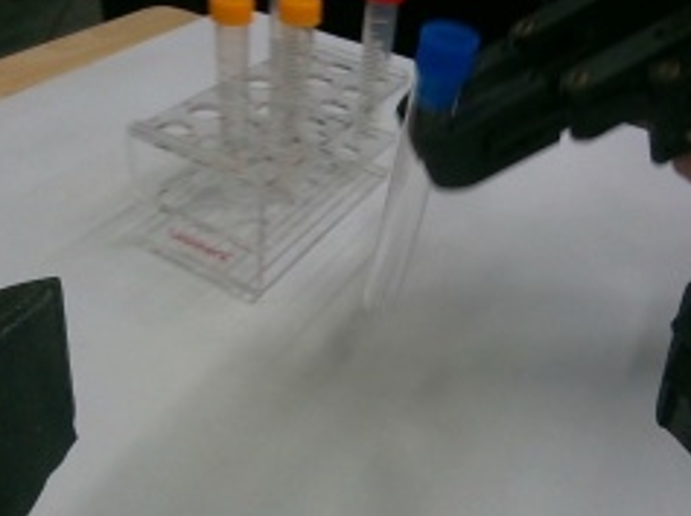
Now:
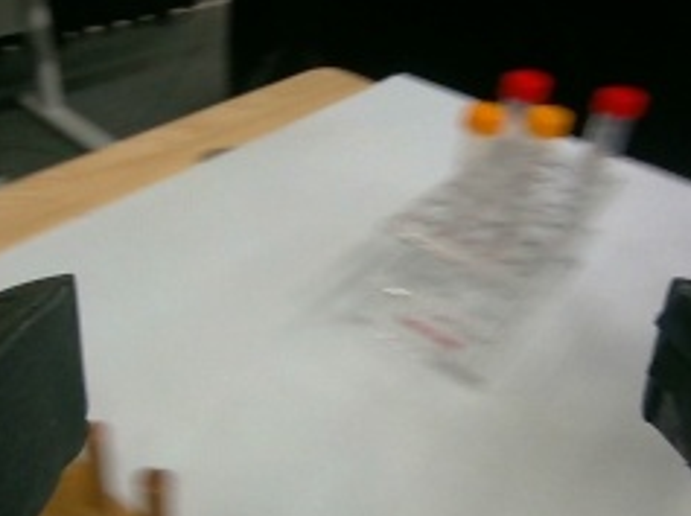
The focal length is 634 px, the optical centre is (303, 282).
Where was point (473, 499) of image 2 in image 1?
[222, 404]
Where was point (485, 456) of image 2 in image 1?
[244, 360]
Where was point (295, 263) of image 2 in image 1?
[76, 191]
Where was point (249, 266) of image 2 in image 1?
[23, 198]
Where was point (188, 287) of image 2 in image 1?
out of view
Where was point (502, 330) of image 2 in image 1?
[289, 239]
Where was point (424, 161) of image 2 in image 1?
hidden
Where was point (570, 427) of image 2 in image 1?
[341, 325]
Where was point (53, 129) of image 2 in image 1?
out of view
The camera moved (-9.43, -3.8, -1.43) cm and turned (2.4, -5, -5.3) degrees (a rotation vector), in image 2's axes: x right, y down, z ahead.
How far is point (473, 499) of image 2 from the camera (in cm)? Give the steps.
Match in image 1: (222, 404)
Lens distortion: small
Corrected for the turn = (222, 404) rotated by (-2.4, 5, 5.3) degrees = (265, 425)
Disparity in x = 265 - 473 = -208 px
Pixels from centre = 265 - 303 = -38 px
Depth = (focal length · move right - pixels from centre · move ahead) / disparity = (634 · (-9.43) - (-38) · (-1.43)) / (-208) = (-5978.62 - 54.34) / (-208) = -6032.96 / (-208) = 29.0 cm
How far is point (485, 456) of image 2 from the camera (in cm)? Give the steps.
Match in image 1: (244, 360)
Lens distortion: small
Corrected for the turn = (244, 360) rotated by (-2.4, 5, 5.3) degrees = (291, 383)
Disparity in x = 291 - 485 = -194 px
Pixels from centre = 291 - 303 = -12 px
Depth = (focal length · move right - pixels from centre · move ahead) / disparity = (634 · (-9.43) - (-12) · (-1.43)) / (-194) = (-5978.62 - 17.16) / (-194) = -5995.78 / (-194) = 30.9 cm
